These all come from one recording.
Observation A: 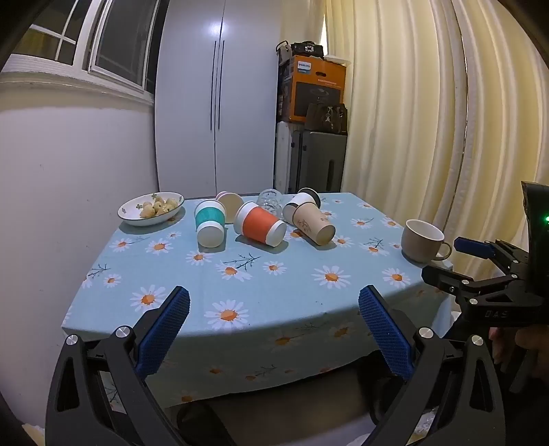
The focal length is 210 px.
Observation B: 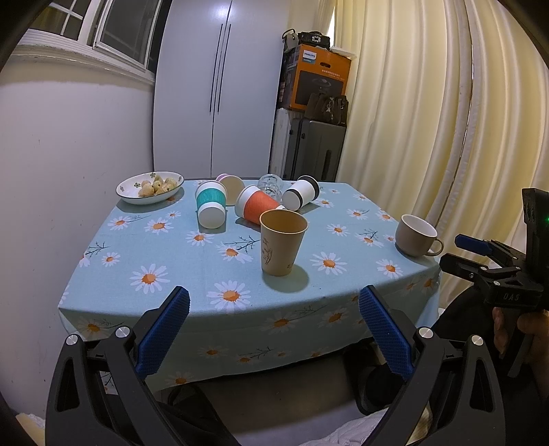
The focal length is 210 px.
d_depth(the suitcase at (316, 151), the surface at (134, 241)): 987 mm
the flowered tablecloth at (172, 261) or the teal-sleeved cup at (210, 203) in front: the flowered tablecloth
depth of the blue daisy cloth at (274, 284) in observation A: 332 mm
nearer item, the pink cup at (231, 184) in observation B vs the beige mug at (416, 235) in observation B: the beige mug
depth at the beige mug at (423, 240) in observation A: 355 mm
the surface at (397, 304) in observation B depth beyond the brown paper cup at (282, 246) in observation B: 104 mm
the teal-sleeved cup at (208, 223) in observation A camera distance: 394 mm
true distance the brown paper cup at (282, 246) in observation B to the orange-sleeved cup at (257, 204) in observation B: 154 mm
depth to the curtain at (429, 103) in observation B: 718 mm
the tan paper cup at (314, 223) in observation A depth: 434 mm
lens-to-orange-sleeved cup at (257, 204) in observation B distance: 421 mm
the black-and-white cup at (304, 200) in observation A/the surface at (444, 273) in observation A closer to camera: the surface at (444, 273) in observation A
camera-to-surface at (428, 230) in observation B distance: 419 mm
